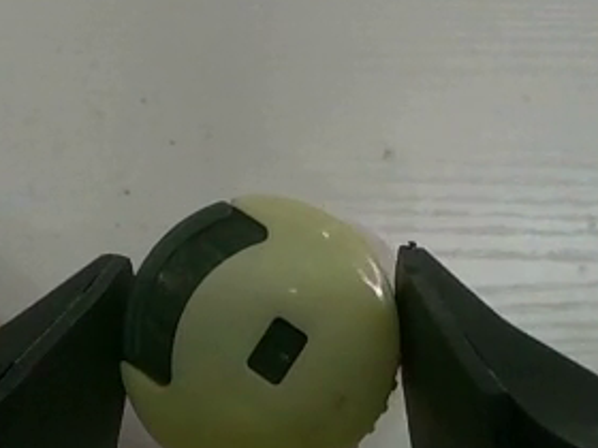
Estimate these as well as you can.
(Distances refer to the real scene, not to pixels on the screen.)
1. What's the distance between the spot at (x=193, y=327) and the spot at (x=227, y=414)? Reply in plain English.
Going straight from the spot at (x=193, y=327) to the spot at (x=227, y=414) covers 1.4 cm.
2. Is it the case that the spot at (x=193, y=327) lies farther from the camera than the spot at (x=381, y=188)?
no
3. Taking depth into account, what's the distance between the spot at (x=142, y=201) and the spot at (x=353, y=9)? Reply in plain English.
Going straight from the spot at (x=142, y=201) to the spot at (x=353, y=9) covers 8.7 cm.
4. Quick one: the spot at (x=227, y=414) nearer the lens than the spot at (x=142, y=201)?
yes
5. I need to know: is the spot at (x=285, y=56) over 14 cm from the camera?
yes
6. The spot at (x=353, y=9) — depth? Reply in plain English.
The depth of the spot at (x=353, y=9) is 25.5 cm.
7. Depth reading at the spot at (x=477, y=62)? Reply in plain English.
The spot at (x=477, y=62) has a depth from the camera of 25.0 cm.
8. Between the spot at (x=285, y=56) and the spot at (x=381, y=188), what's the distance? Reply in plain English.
Measured point to point, the spot at (x=285, y=56) and the spot at (x=381, y=188) are 5.0 cm apart.
